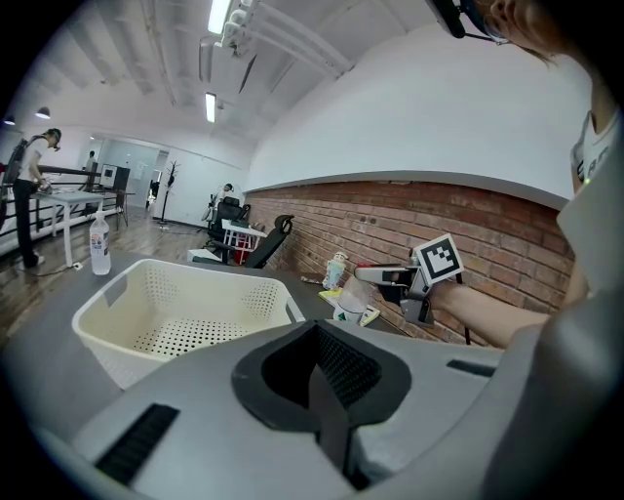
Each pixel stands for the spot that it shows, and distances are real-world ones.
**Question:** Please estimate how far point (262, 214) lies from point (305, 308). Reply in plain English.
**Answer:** I get 2.17 metres.

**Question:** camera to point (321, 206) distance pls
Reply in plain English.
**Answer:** Around 1.18 metres.

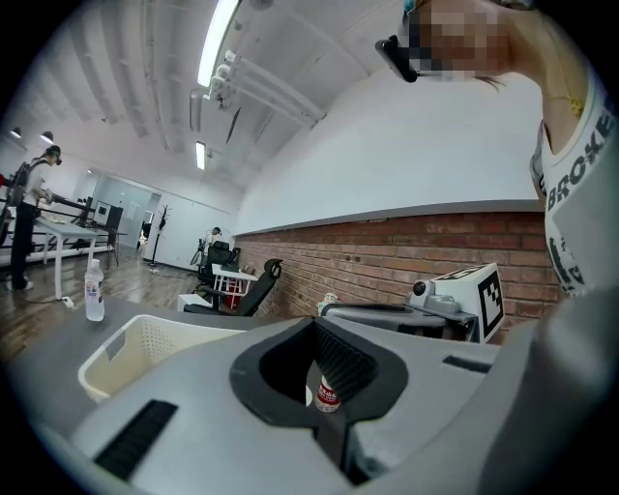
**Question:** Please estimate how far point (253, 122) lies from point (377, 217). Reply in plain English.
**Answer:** I get 2.75 metres.

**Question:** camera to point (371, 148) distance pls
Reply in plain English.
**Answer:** Around 0.77 metres.

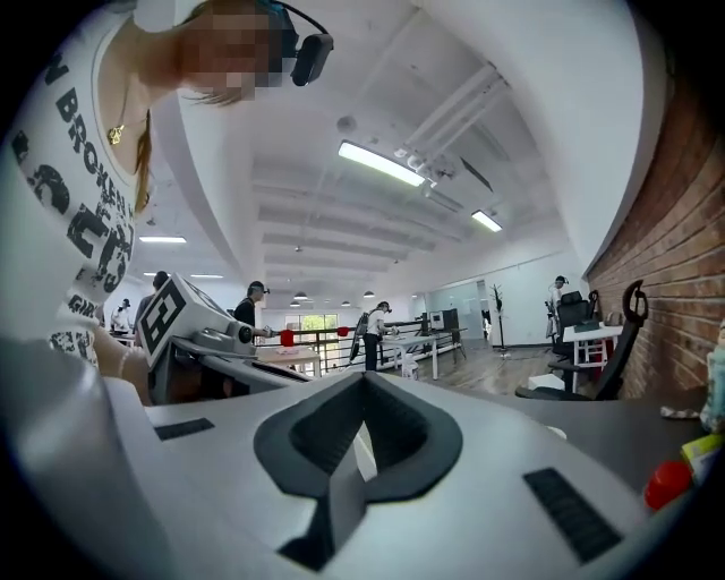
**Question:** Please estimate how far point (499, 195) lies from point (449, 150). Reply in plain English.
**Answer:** I get 1.62 metres.

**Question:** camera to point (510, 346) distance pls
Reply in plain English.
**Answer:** Around 3.59 metres.

